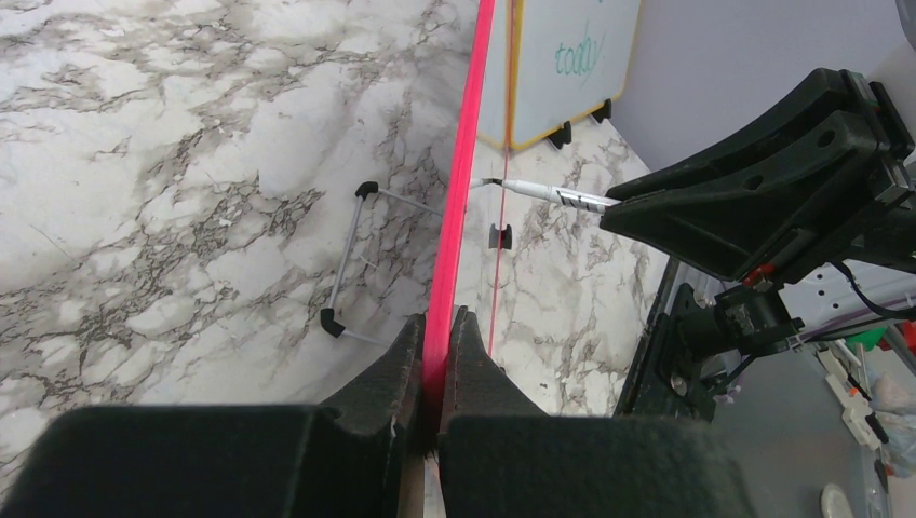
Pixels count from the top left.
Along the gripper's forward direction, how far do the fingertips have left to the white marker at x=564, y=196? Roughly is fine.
about 13 cm

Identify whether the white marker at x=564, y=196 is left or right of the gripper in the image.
right

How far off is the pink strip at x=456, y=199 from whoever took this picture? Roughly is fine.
about 13 cm

